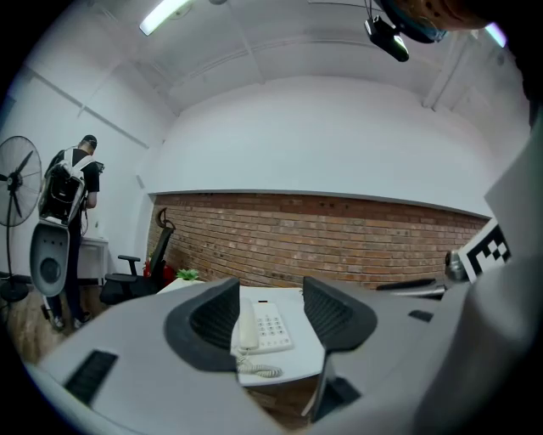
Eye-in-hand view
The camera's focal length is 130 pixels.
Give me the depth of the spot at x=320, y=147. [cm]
approximately 88.3 centimeters

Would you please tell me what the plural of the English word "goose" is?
Geese

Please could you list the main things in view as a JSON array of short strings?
["telephone", "white table", "gripper jaws", "office chair", "standing fan", "person", "green plant", "brick wall", "ceiling light", "black and white marker"]

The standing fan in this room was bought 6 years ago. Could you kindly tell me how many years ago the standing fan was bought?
The standing fan was bought 6 years ago.

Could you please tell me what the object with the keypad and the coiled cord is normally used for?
It is a telephone, normally used for making and receiving voice calls.

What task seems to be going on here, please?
Reaching for a telephone with a gripper

